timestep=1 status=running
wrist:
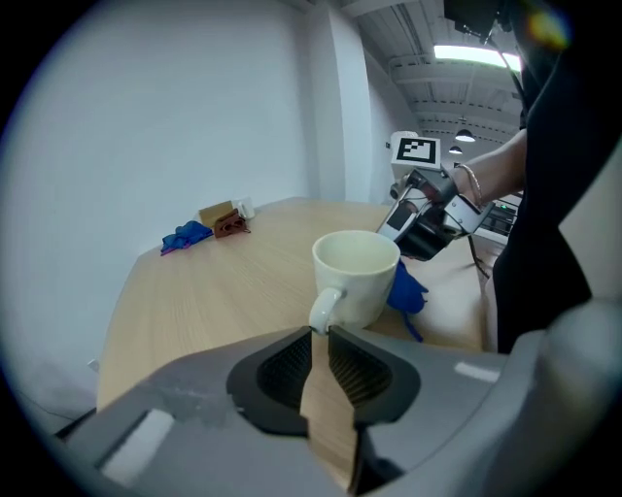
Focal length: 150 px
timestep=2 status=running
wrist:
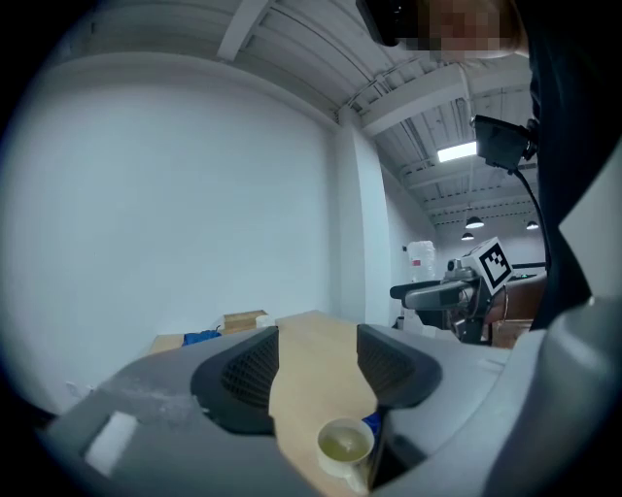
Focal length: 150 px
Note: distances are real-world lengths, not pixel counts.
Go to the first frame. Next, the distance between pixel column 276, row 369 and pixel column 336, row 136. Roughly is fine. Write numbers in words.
one thousand three hundred thirty-seven millimetres
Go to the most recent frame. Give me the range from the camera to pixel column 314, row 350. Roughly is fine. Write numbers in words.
five hundred twenty-one millimetres
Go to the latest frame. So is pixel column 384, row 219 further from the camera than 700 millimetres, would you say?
yes
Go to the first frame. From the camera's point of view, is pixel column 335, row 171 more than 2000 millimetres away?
no
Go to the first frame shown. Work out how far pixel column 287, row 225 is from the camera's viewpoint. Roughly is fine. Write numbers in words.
four hundred ninety-seven millimetres
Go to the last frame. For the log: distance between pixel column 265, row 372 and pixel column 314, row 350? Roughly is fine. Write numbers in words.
five hundred forty-one millimetres
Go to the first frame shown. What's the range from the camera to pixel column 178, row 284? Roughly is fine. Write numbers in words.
two hundred fifty-nine millimetres
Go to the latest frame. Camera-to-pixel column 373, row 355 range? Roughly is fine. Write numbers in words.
eighty-four millimetres
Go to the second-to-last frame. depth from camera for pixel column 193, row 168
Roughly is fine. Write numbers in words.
five hundred forty-nine millimetres
